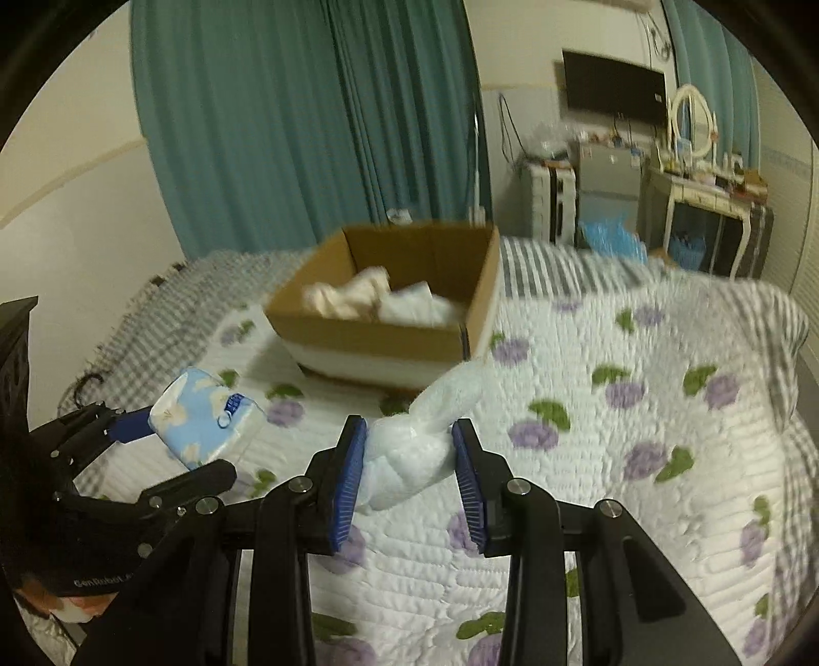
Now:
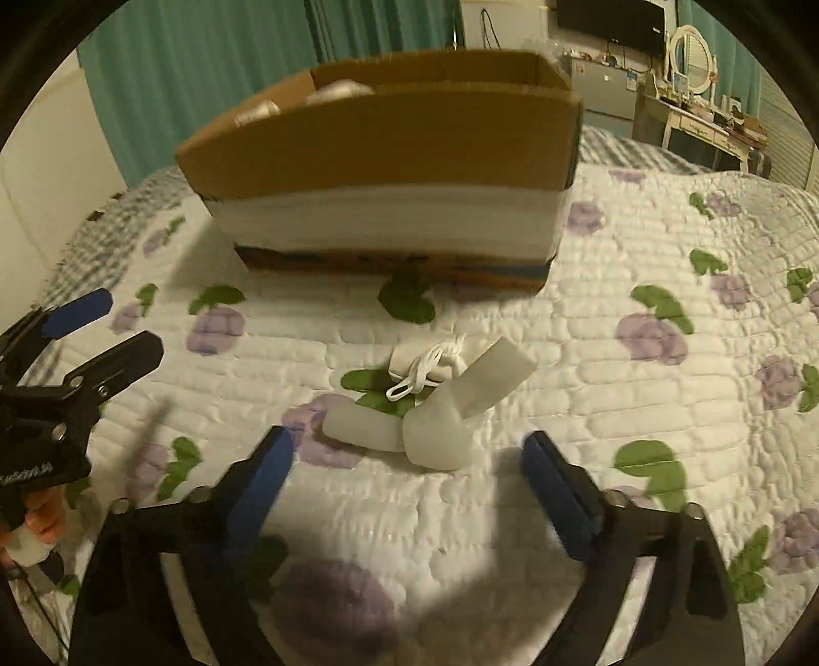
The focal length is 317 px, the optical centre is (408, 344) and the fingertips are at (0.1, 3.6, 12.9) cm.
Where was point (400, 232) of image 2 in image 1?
[392, 377]
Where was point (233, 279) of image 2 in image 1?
[295, 382]
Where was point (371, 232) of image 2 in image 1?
[376, 375]
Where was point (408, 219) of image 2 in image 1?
[394, 372]
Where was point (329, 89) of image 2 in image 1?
[358, 284]
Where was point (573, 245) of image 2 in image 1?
[500, 374]
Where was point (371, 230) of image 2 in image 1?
[376, 374]
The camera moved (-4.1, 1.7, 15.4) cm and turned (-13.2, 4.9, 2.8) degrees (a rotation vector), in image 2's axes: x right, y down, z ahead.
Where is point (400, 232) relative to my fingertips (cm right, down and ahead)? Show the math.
In image 1: (392, 377)
Lens distortion: small
With the camera's turn undone = (392, 377) rotated by (13.2, -4.9, -2.8) degrees = (364, 305)
Shift in y = 305 - 232 = 73 px
Pixels from centre = 305 - 344 = -39 px
Depth = (focal length * move down - pixels from centre * move ahead) / shift = (317 * 1.7 - (-39) * 15.4) / 73 = (538.9 - (-600.6)) / 73 = 1139.5 / 73 = 15.6 cm
Right of the camera ≈ -0.4 cm
Down from the camera ≈ -5.8 cm
Offset = (right, down, depth) - fingertips = (-0.4, -5.8, 15.6) - (0.1, 3.6, 12.9) = (-0.5, -9.4, 2.7) cm
Is that point where the fingertips would close? no
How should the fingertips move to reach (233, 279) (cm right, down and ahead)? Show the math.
In image 1: (295, 382)
Lens distortion: too large to triangulate
Depth ≈ 20.7 cm
Right of the camera ≈ -13.0 cm
Down from the camera ≈ -4.8 cm
Offset = (right, down, depth) - fingertips = (-13.0, -4.8, 20.7) - (0.1, 3.6, 12.9) = (-13.1, -8.4, 7.8) cm
Is that point where the fingertips would close? no
